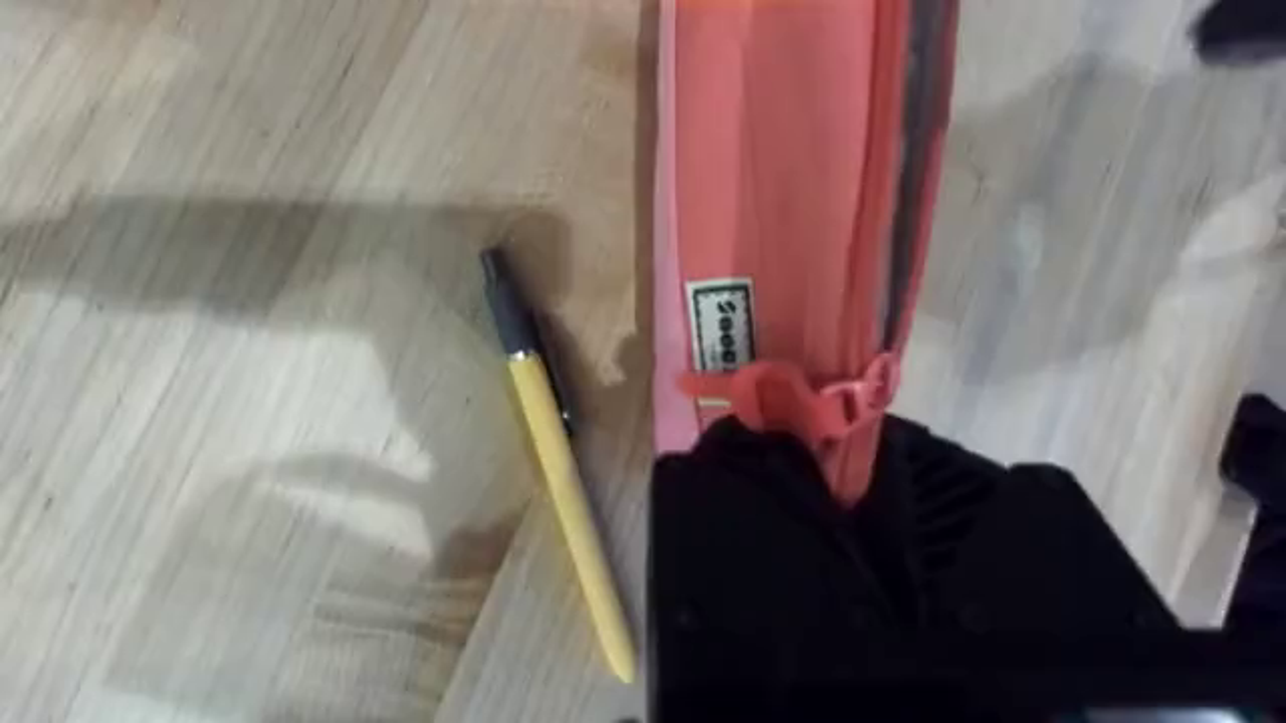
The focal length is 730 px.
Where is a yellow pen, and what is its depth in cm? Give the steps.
Position in the image: (547, 414)
Edges: (491, 250), (633, 677)
Size in the image = sqrt((633 - 491)^2 + (677 - 250)^2) = 450 px
True size ≈ 14.7 cm
Distance = focal length * true size / size in the image = 730 * 14.7 / 450 = 23.8 cm
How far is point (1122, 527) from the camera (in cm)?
33.7
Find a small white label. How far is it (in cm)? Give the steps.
Position in the image: (720, 308)
Edges: (717, 279), (726, 371)
Size in the image = sqrt((726 - 717)^2 + (371 - 279)^2) = 92 px
True size ≈ 2.4 cm
Distance = focal length * true size / size in the image = 730 * 2.4 / 92 = 19.0 cm
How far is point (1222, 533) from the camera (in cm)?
36.5
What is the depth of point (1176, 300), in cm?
34.6
